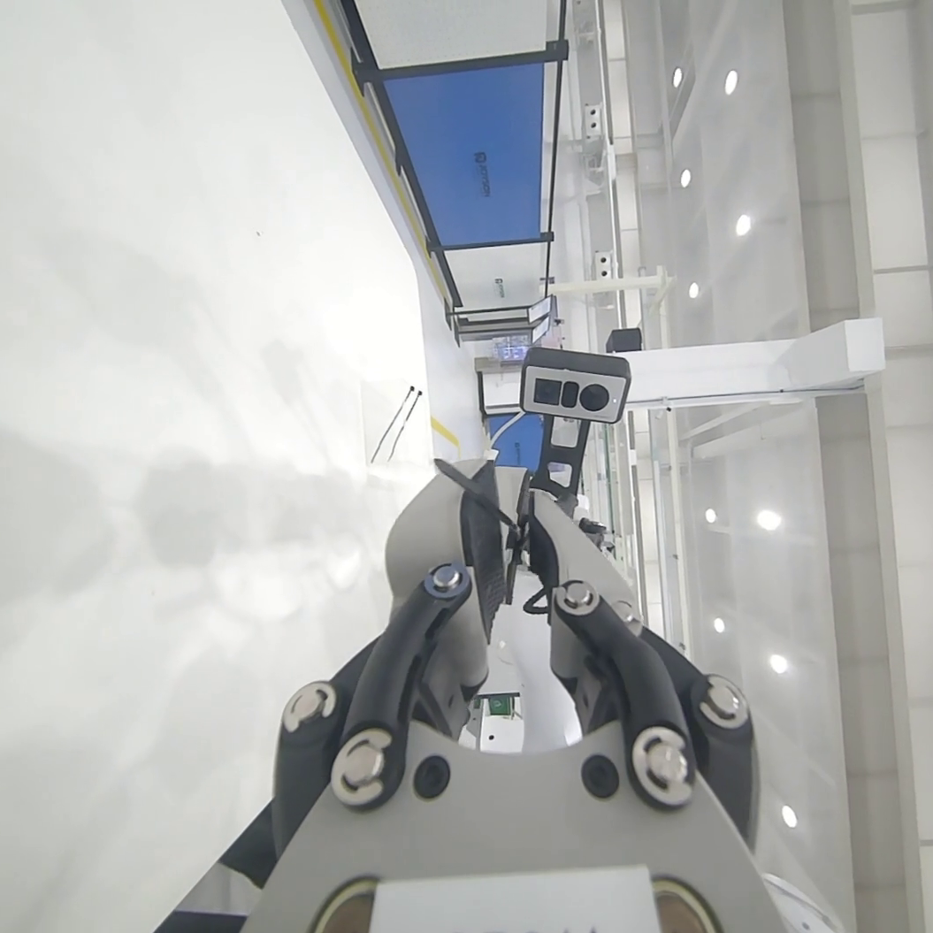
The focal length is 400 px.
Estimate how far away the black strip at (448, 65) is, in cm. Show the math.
Actual span ≈ 95.3 cm
Edges: (360, 80), (568, 45)
Span in pixels = √((568 − 360)² + (80 − 45)²) = 211 px
Depth = focal length × actual span ÷ span in pixels = 400 × 95.3 ÷ 211 = 180.7 cm
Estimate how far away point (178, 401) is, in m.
0.200
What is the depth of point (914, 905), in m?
2.145
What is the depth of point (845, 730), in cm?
280.3
